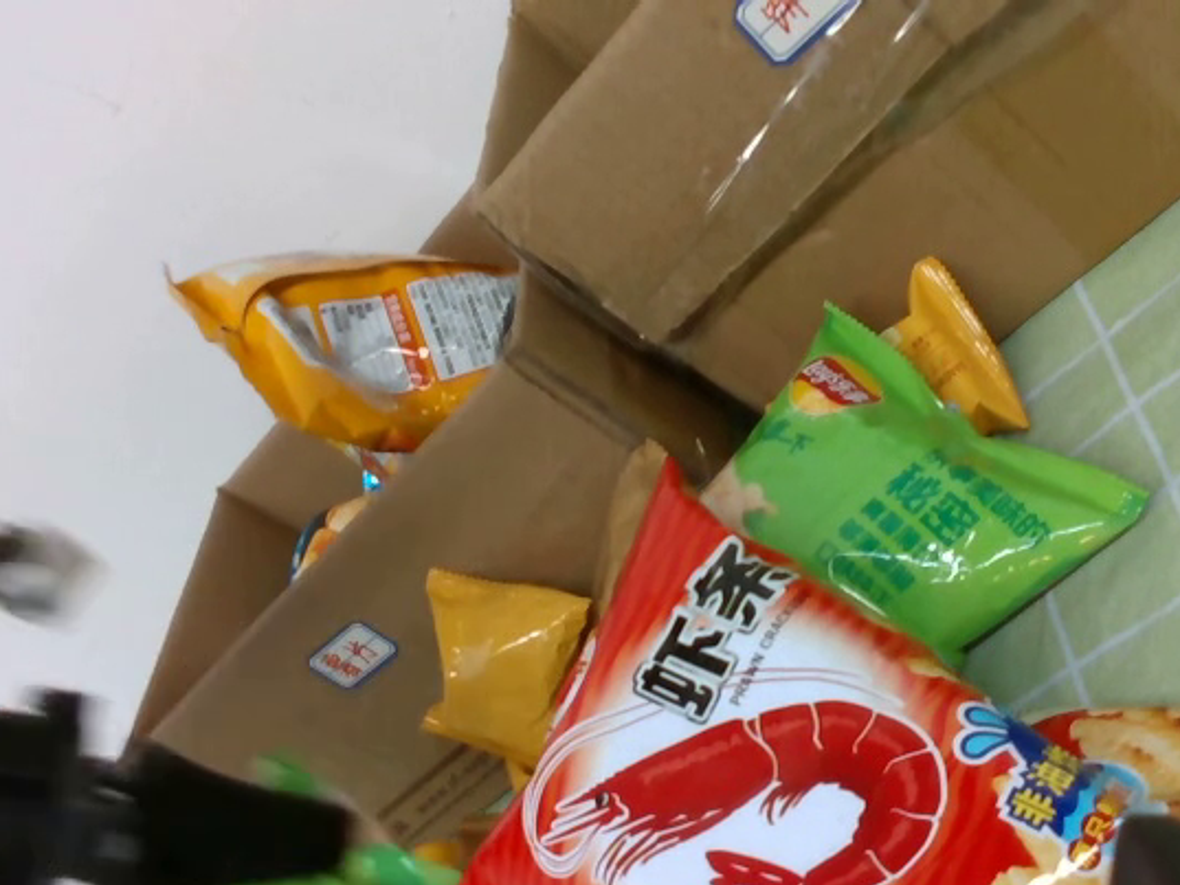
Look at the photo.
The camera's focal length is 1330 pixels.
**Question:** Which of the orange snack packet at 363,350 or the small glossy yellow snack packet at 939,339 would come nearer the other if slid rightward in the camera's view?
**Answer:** The orange snack packet

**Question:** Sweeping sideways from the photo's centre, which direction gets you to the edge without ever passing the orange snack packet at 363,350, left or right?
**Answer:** Right

